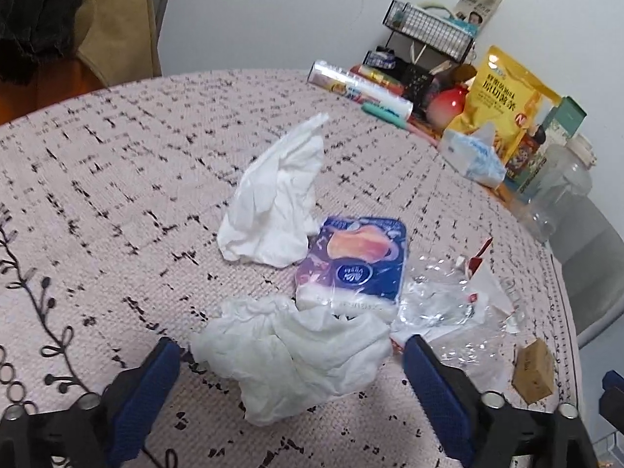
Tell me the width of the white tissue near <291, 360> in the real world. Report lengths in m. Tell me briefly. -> Around 0.067m across.
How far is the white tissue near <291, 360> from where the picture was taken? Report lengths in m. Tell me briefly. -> About 0.112m.
